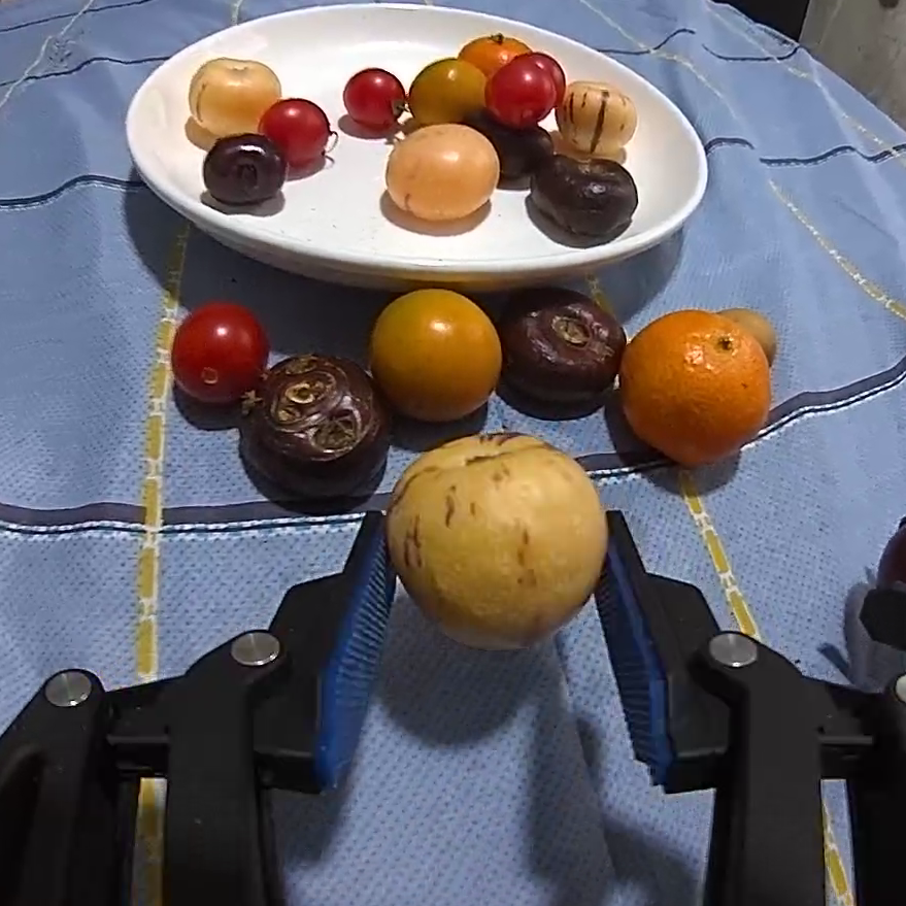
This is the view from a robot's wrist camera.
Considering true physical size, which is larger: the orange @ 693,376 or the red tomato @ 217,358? orange
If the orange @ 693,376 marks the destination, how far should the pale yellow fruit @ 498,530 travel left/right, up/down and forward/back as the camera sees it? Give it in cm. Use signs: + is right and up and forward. 5.5, 2.3, 7.6
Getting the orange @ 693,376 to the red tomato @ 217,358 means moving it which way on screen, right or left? left
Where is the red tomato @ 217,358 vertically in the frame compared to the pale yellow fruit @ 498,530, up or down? up
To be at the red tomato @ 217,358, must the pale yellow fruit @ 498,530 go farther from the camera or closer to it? farther
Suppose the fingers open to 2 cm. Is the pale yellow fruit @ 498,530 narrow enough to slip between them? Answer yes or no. No
